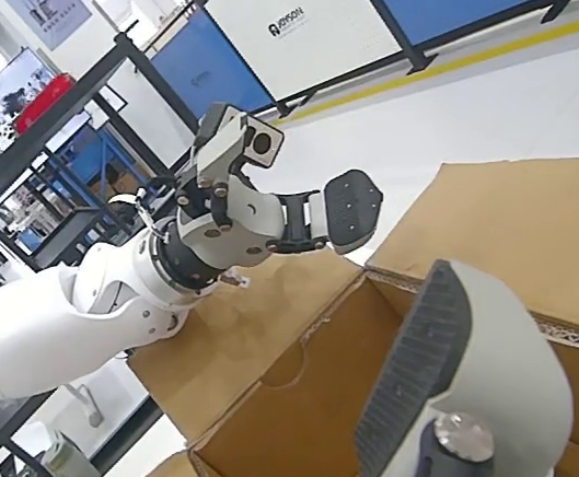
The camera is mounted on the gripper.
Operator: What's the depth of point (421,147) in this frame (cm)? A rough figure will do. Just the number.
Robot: 235
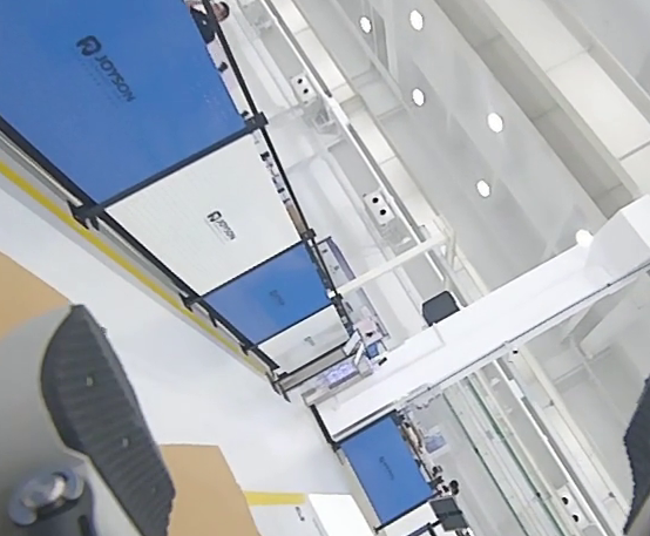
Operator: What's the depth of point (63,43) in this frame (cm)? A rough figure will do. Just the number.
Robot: 245
